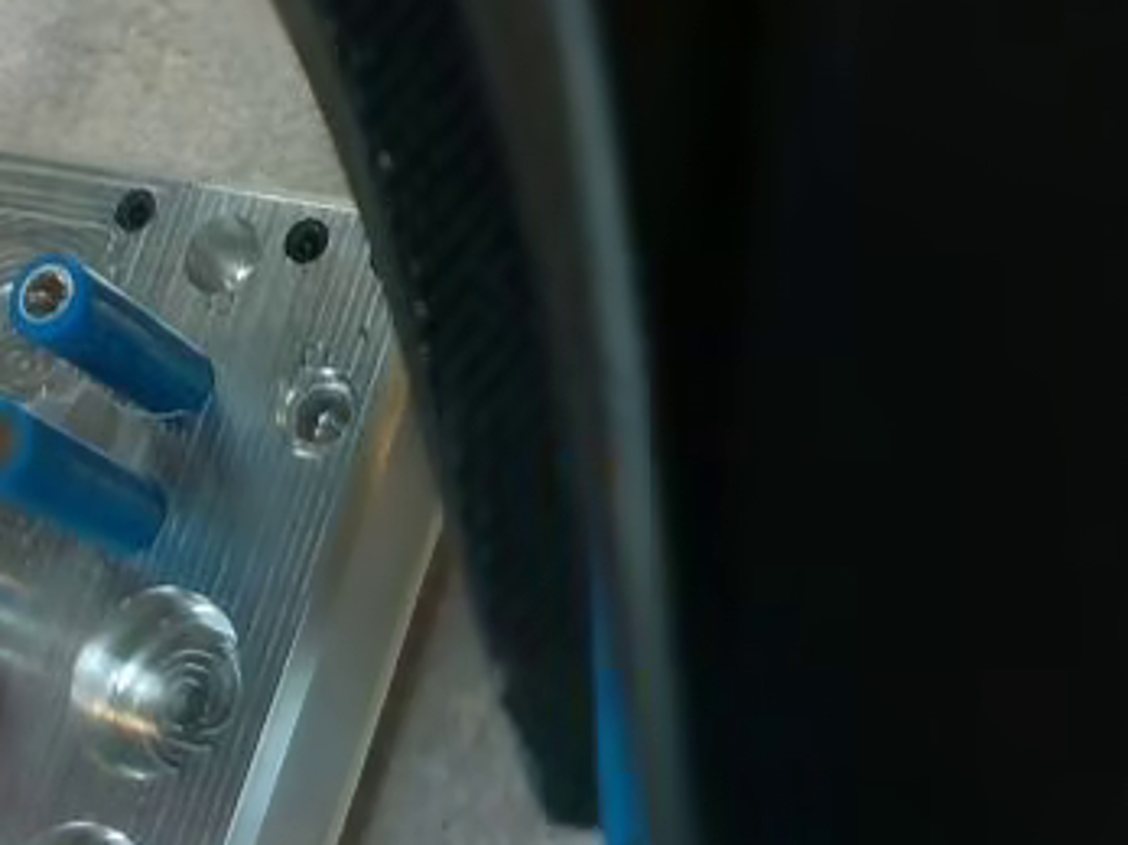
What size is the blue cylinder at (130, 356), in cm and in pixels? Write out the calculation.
Physical size ≈ 4.8 cm
Opposite edges: (19, 275), (203, 409)
Size in pixels = √((203 - 19)² + (409 - 275)²) = 228 px
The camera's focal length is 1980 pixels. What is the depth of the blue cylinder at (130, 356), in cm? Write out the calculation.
Depth = focal length · physical size / size in pixels = 1980 · 4.8 / 228 = 41.7 cm
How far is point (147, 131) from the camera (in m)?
0.502
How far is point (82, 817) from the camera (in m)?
0.416
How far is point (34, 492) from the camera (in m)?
0.393
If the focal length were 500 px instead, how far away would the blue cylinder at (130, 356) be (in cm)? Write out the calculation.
Depth = focal length · physical size / size in pixels = 500 · 4.8 / 228 = 10.5 cm
